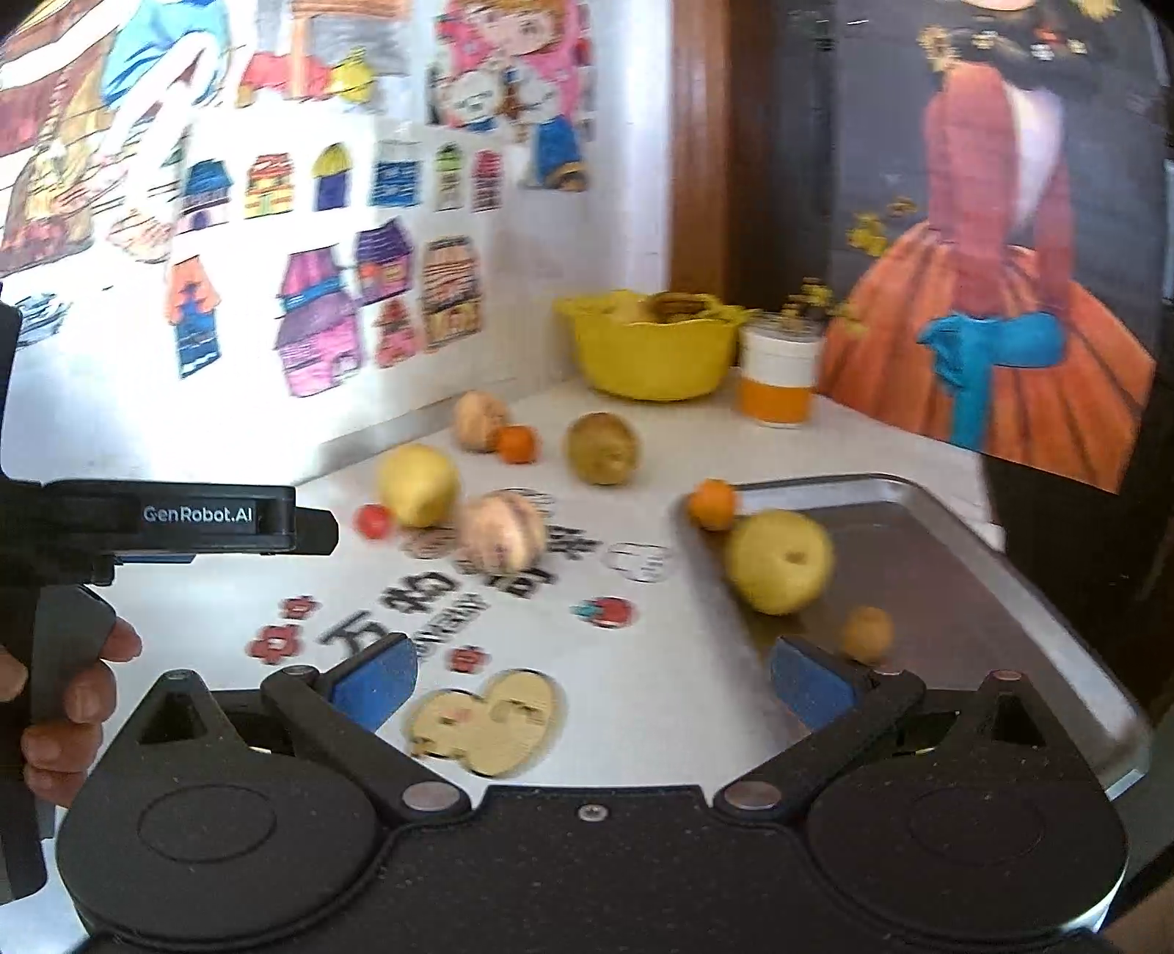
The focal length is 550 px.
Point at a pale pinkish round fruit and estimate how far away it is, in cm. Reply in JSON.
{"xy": [502, 530], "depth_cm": 29.5}
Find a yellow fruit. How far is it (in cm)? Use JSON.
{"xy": [418, 484], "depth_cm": 33.2}
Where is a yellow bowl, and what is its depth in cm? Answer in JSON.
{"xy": [649, 359], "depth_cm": 53.0}
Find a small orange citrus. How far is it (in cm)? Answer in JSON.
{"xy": [712, 503], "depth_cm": 34.8}
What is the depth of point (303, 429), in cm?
37.2
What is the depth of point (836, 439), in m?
0.516
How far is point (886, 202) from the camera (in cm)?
64.7
